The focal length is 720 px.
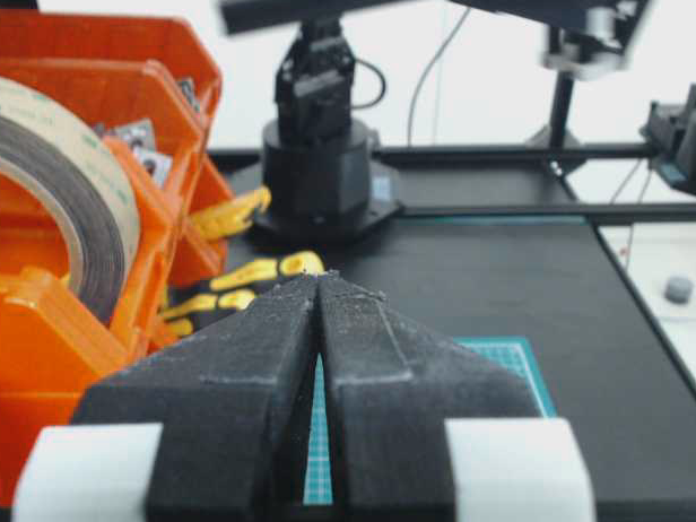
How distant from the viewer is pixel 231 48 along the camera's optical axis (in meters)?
1.414

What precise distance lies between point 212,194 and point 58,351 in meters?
0.320

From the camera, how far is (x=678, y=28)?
1562 millimetres

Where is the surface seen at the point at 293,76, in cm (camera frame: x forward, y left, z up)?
(67.0, 5.1, 17.3)

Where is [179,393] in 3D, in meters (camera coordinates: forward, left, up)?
(0.073, 0.017, -0.014)

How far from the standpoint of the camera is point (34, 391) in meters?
0.226

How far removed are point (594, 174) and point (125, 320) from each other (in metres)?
1.686

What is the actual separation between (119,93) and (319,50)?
1.007 feet

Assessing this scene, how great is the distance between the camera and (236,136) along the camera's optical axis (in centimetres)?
150.1

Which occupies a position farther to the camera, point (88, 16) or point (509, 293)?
point (509, 293)

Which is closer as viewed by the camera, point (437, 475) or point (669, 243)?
point (437, 475)

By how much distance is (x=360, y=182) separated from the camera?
2.552ft

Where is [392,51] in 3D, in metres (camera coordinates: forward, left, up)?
(1.518, -0.094, 0.443)

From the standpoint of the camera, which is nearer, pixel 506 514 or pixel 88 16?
pixel 506 514

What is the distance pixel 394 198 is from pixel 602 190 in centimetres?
115.8

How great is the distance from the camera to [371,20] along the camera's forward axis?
4.840 feet

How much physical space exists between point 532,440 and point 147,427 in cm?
3.7

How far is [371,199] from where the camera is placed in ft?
2.637

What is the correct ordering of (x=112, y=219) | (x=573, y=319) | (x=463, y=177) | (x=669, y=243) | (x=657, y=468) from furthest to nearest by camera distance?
(x=669, y=243)
(x=463, y=177)
(x=573, y=319)
(x=657, y=468)
(x=112, y=219)

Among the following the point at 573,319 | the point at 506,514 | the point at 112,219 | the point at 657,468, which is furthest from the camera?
the point at 573,319

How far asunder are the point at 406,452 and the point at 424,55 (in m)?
1.542

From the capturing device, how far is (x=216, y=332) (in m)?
0.105

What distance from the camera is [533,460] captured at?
2.64 inches
